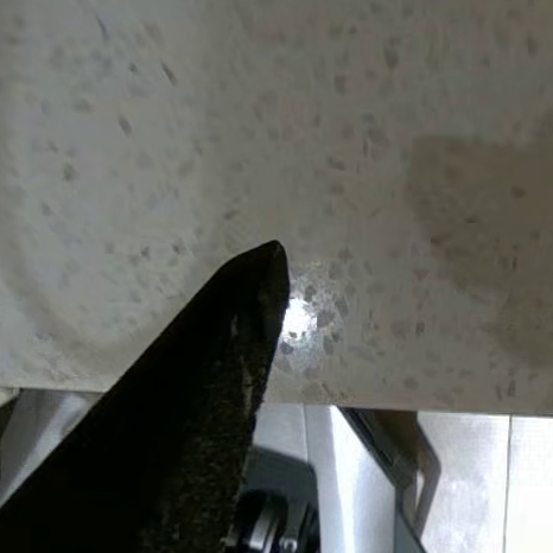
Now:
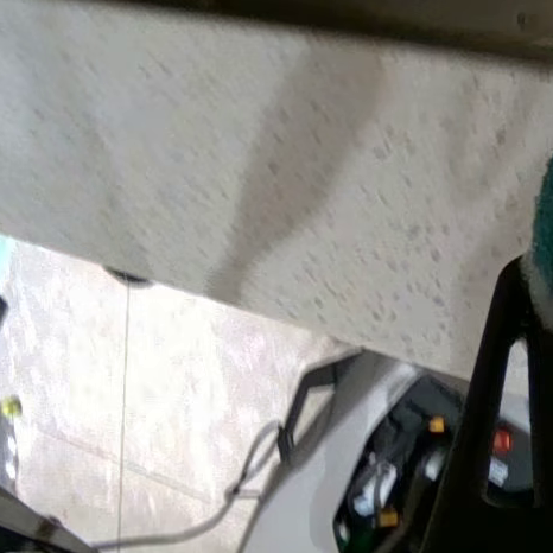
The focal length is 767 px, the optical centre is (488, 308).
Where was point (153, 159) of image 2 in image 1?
out of view
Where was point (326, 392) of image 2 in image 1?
out of view
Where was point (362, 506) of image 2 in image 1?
out of view
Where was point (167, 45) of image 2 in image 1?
out of view
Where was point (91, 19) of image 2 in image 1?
out of view
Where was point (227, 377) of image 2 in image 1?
out of view
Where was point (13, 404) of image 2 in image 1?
out of view
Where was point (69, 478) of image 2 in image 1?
out of view
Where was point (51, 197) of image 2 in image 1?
out of view
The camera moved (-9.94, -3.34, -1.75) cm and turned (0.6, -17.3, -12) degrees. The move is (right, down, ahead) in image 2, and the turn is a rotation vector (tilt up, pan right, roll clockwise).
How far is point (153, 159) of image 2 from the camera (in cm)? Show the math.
In image 1: out of view, so can't triangulate
Depth ≈ 28.3 cm
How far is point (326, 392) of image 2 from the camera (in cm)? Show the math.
In image 1: out of view, so can't triangulate
Depth ≈ 107.2 cm
